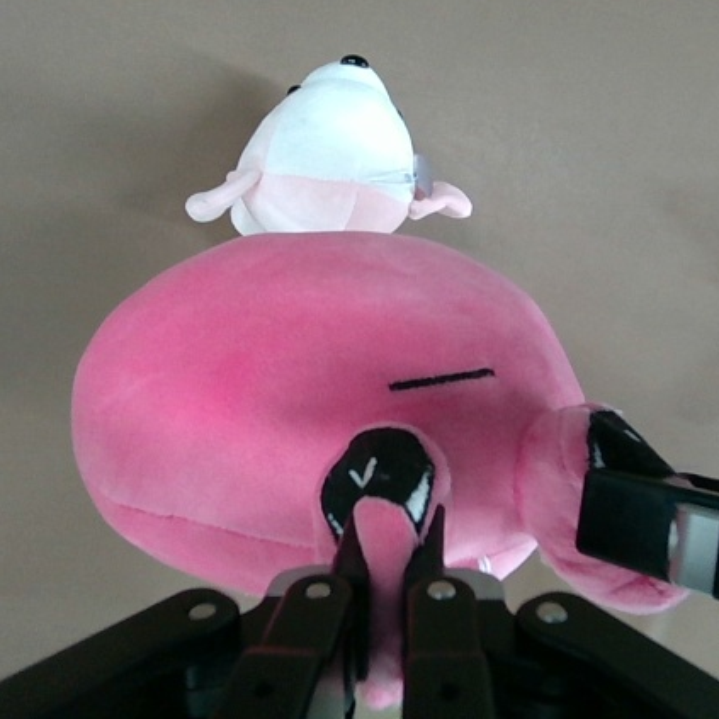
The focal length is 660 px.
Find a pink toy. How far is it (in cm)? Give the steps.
Pixel: (240, 391)
Edge pixels: (127, 536), (574, 379)
Apparent size = sqrt((574 - 127)**2 + (536 - 379)**2) = 474 px
True size ~ 13.8 cm
Distance from the camera = focal length * true size / apparent size = 660 * 13.8 / 474 = 19.2 cm
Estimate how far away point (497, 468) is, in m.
0.19
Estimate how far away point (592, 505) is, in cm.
17.1
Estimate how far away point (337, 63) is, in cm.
37.6
